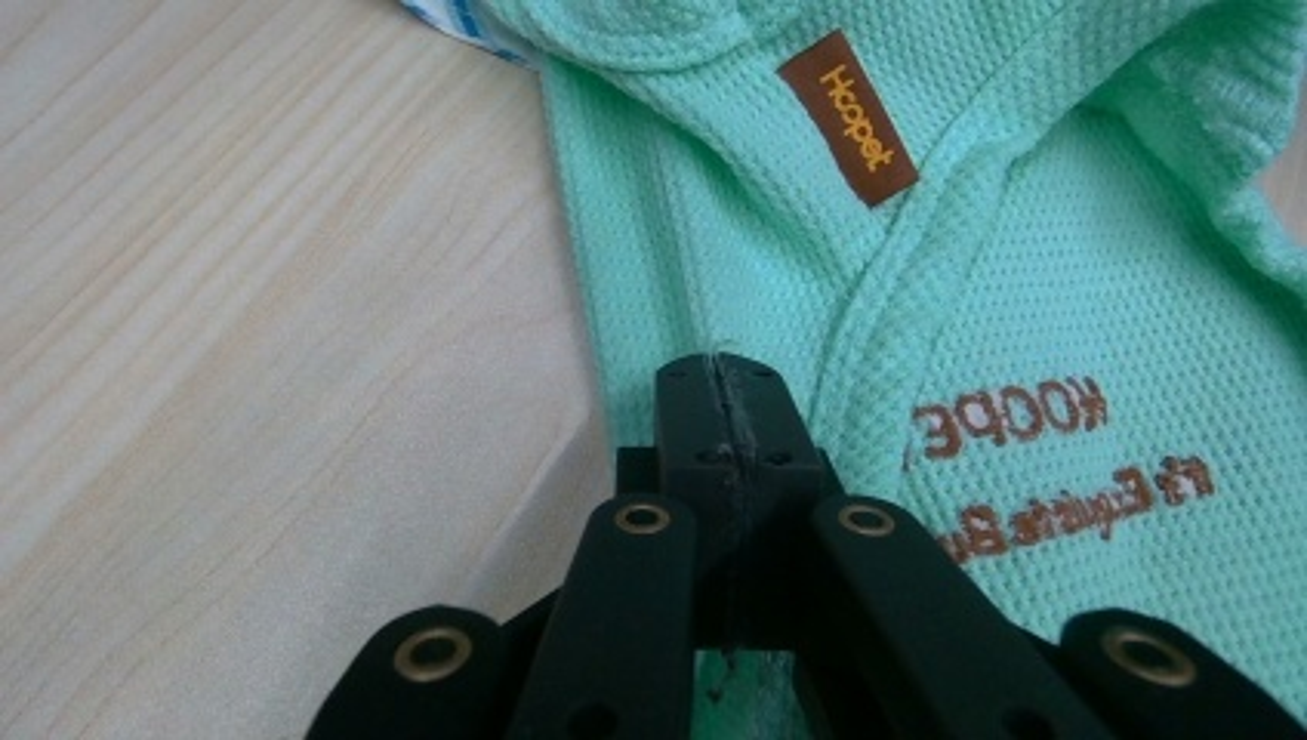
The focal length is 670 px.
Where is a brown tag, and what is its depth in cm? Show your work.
Location: (824, 72)
Opposite edges: (809, 50), (895, 189)
Apparent size = sqrt((895 - 809)**2 + (189 - 50)**2) = 163 px
Physical size ~ 3.1 cm
Distance from the camera = focal length * physical size / apparent size = 670 * 3.1 / 163 = 12.7 cm
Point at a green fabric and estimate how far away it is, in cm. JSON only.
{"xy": [1077, 272], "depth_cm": 11.7}
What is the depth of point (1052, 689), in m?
0.05
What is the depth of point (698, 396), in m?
0.09
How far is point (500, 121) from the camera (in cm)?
13.7
